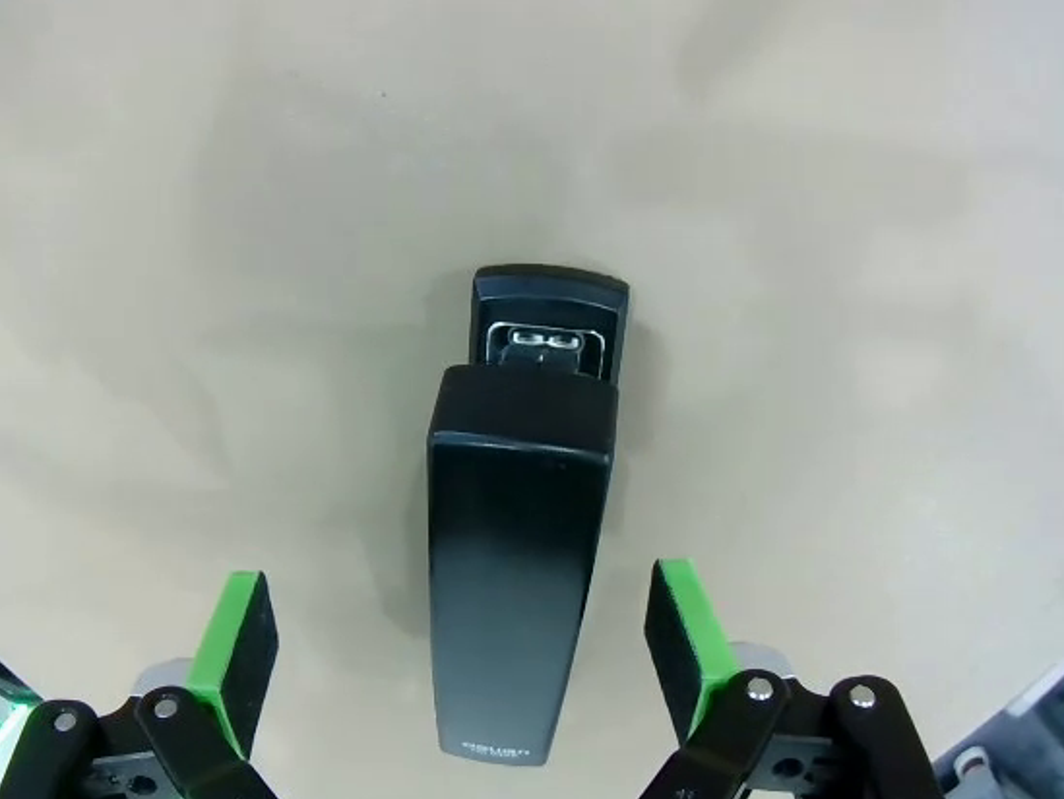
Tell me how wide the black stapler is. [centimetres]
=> 2.6
